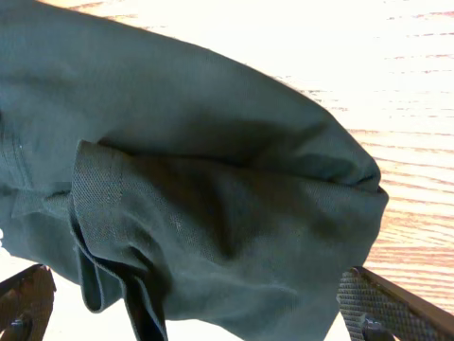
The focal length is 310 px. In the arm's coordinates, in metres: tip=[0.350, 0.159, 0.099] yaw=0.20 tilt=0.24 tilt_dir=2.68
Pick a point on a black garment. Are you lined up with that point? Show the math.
Black garment: at (124, 213)
Spot straight below the gripper: (219, 206)
Gap right in the picture ~ -0.043 m
Gap up in the picture ~ 0.000 m
Picture right, in the arm's axes = (cos(yaw), sin(yaw)) = (cos(0.20), sin(0.20)) = (0.980, 0.199)
Picture up, in the arm's axes = (-sin(yaw), cos(yaw)) = (-0.199, 0.980)
Move = gap right * picture right + gap up * picture up = -0.043 * (0.980, 0.199) + 0.000 * (-0.199, 0.980) = (-0.042, -0.009) m
Goal = tip + move = (0.350, 0.159) + (-0.042, -0.009) = (0.308, 0.150) m
Distance to move = sqrt((-0.042)**2 + (-0.009)**2) = 0.043 m
Lined up (within 0.02 m)? 0.043 >= 0.02, so no
